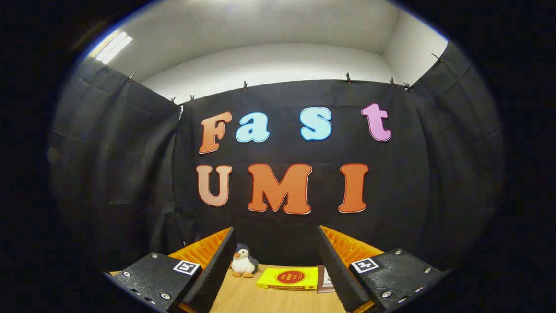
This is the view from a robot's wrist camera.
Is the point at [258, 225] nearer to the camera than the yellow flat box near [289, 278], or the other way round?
The yellow flat box near [289, 278]
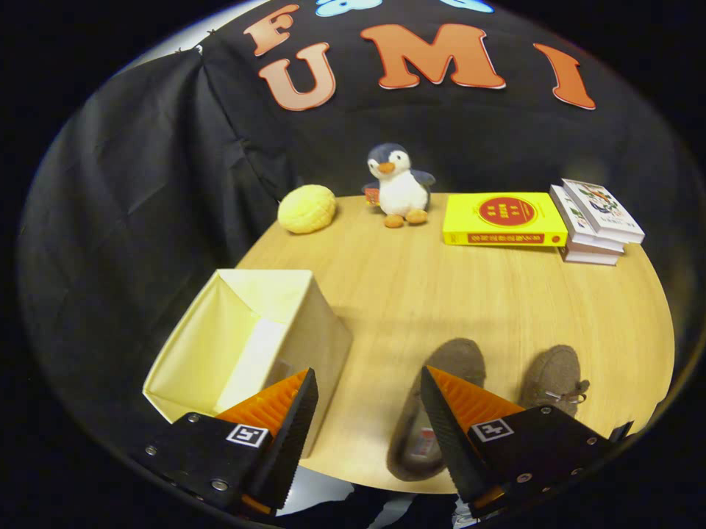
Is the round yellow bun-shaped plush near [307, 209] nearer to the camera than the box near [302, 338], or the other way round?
The box
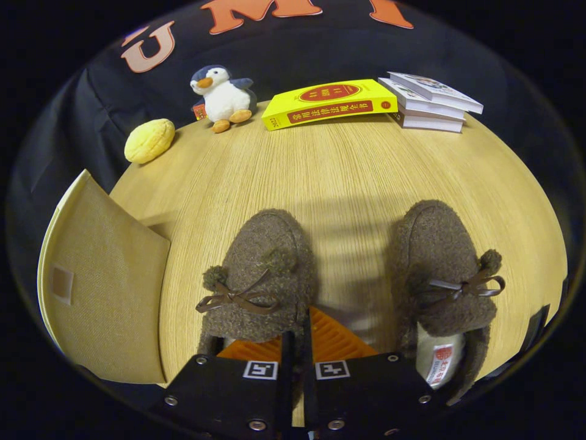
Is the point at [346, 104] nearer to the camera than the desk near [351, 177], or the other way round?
The desk near [351, 177]
